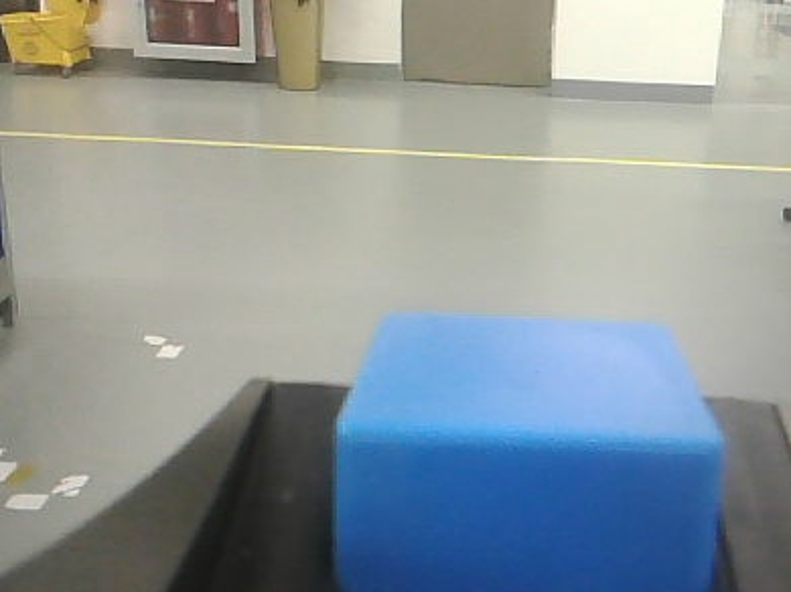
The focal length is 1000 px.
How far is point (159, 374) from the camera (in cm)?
225.3
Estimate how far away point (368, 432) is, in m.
0.084
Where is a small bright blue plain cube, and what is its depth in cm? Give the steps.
Location: (530, 465)
Edges: (338, 536), (715, 547)
Apparent span = √((715 - 338)² + (547 - 536)²) = 377 px
Real span ≈ 3.2 cm
Distance from the camera = focal length · real span / apparent span = 1000 · 3.2 / 377 = 8.5 cm
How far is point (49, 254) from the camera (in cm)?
285.7
